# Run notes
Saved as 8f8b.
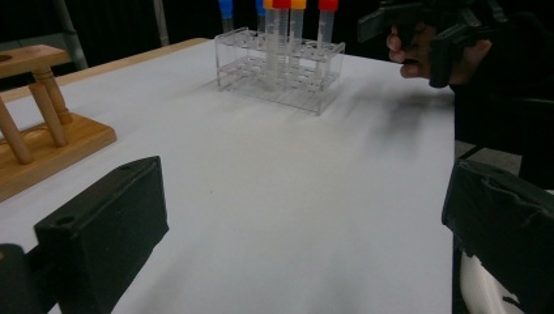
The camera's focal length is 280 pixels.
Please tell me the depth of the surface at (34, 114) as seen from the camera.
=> Roughly 32.6 cm.
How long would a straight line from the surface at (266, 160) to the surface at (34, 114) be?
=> About 28.0 cm.
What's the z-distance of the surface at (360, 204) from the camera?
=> It's 23.2 cm away.
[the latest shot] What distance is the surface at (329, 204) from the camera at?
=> About 23.0 cm from the camera.
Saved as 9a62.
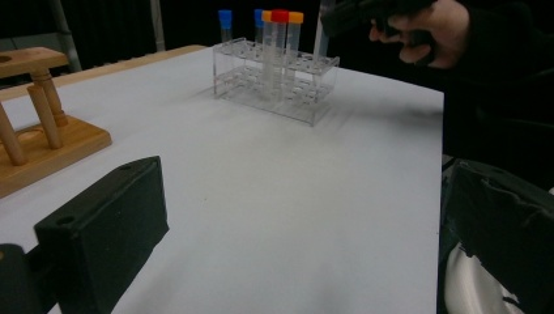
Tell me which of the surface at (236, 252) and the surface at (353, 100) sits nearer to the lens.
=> The surface at (236, 252), by the look of it.
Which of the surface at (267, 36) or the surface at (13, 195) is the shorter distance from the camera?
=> It's the surface at (13, 195).
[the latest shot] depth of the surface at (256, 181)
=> Estimated at 26.4 cm.
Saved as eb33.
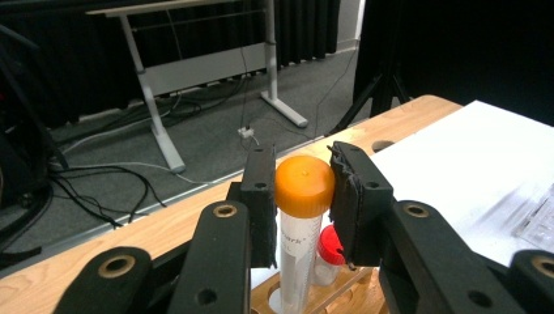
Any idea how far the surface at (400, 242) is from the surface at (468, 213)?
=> About 34.2 cm.
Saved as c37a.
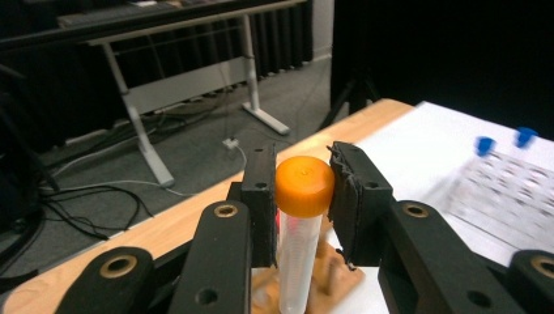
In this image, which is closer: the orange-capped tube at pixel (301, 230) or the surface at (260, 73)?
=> I'd say the orange-capped tube at pixel (301, 230).
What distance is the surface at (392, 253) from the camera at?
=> That's 6.9 cm.
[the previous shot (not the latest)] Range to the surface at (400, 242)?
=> Roughly 6.4 cm from the viewpoint.
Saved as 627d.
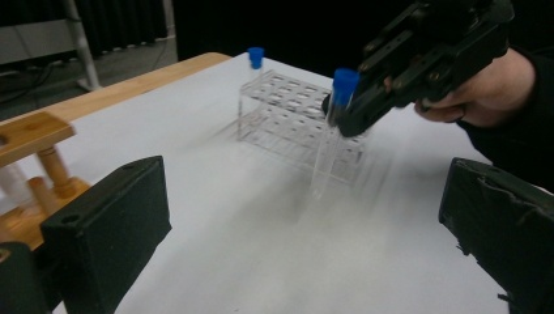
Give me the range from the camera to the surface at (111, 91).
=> Its depth is about 47.5 cm.
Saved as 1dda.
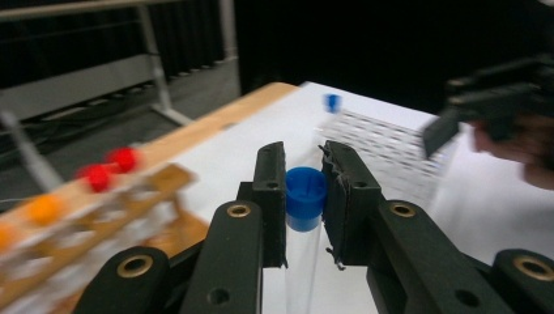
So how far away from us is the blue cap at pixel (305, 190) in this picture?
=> I'd estimate 9.6 cm.
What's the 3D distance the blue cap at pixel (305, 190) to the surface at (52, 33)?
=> Roughly 201.5 cm in a straight line.
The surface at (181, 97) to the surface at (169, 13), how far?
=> 60.9 cm
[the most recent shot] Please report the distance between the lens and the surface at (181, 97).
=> I'd estimate 204.2 cm.
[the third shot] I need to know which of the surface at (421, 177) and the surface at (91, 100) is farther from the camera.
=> The surface at (91, 100) is deeper.
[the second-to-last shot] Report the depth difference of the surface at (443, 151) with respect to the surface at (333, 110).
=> The surface at (443, 151) is farther by 20.9 cm.
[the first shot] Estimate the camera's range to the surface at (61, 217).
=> The depth is 5.5 cm.
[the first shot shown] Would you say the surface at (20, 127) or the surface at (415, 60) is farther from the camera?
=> Farther: the surface at (415, 60)
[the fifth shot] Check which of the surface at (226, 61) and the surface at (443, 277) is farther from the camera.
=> The surface at (226, 61) is further.
